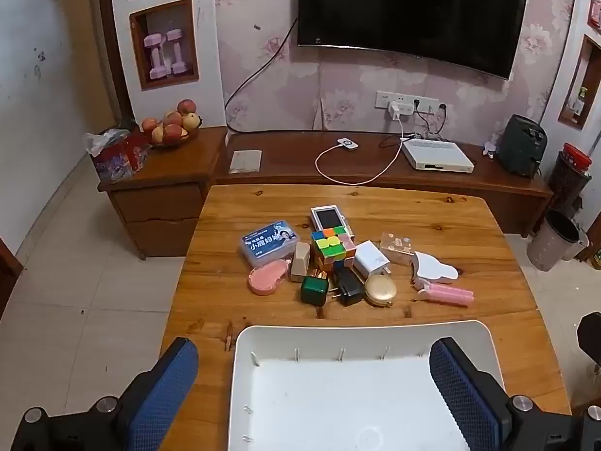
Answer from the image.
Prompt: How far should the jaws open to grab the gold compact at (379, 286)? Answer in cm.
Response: 5.1 centimetres

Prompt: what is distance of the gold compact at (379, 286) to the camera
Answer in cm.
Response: 44.9 centimetres

